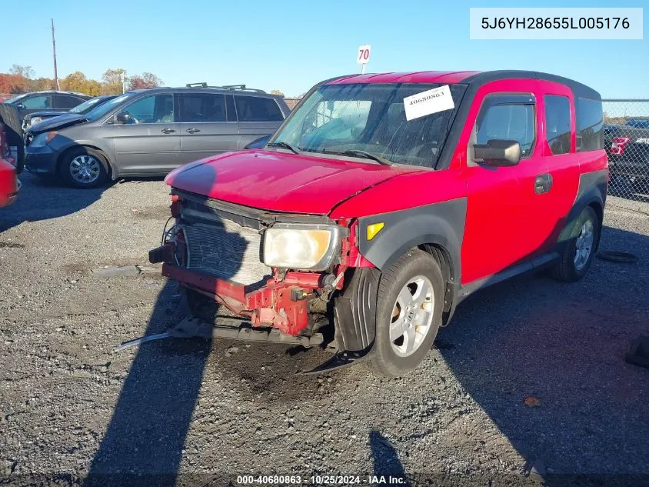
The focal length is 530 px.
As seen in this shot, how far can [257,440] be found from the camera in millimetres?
2979

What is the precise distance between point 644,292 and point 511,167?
2.59m

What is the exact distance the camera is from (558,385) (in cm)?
365

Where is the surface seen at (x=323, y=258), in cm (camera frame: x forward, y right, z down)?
(308, -1, 9)

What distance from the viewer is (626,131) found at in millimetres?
11230

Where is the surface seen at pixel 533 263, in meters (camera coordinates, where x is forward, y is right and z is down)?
(4.84, 1.89, 0.18)

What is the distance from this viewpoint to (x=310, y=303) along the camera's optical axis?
3330 millimetres

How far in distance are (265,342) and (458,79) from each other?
8.05ft

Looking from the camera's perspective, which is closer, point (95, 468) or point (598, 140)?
point (95, 468)

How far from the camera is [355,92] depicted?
4539 mm

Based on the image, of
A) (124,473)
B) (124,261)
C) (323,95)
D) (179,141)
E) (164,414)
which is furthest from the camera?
(179,141)

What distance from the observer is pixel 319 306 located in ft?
11.2

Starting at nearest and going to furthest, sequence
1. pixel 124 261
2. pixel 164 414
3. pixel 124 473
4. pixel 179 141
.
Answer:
pixel 124 473
pixel 164 414
pixel 124 261
pixel 179 141

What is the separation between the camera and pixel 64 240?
264 inches

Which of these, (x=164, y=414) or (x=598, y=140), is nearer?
(x=164, y=414)

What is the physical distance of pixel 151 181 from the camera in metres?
11.4

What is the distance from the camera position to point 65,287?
5.15 metres

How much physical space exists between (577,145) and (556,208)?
0.81 meters

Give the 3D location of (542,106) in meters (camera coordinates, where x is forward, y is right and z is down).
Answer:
(4.68, 1.91, -1.20)

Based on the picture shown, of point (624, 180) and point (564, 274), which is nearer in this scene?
point (564, 274)

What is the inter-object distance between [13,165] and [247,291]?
14.9ft

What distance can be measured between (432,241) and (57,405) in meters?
2.55

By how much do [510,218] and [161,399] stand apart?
2871 mm
